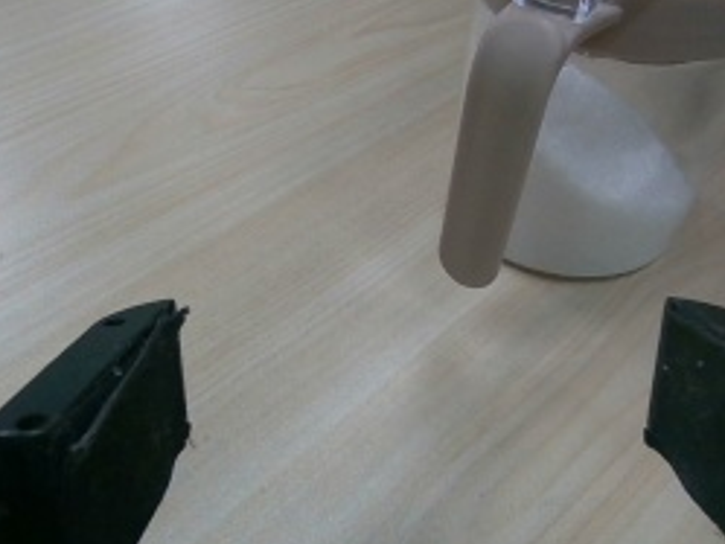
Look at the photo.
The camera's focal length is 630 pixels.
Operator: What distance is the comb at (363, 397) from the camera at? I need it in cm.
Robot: No comb in this image.
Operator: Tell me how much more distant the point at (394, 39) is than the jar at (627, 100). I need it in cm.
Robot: 15.4
